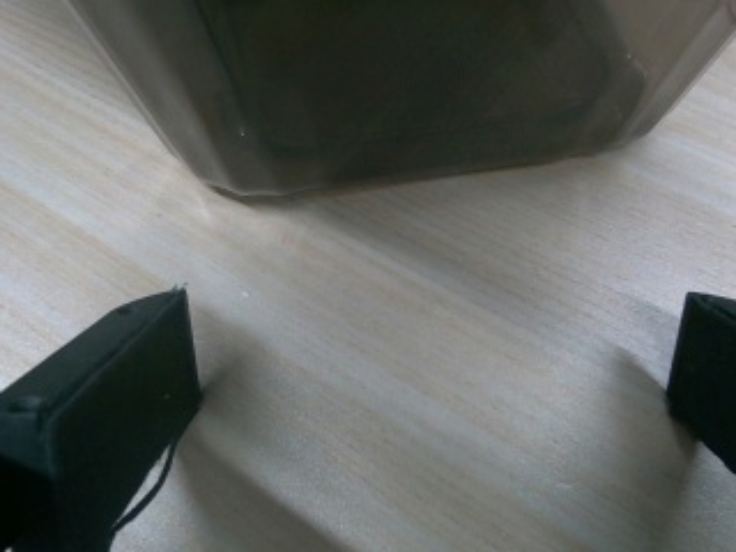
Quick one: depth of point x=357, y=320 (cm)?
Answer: 10.9 cm.
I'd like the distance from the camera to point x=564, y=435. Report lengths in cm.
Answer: 9.7 cm.
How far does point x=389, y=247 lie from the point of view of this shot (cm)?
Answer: 11.7 cm.
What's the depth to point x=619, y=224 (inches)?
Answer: 4.6 in.
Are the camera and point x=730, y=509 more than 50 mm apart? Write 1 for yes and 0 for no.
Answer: 1
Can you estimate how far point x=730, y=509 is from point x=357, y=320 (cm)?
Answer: 8.0 cm.
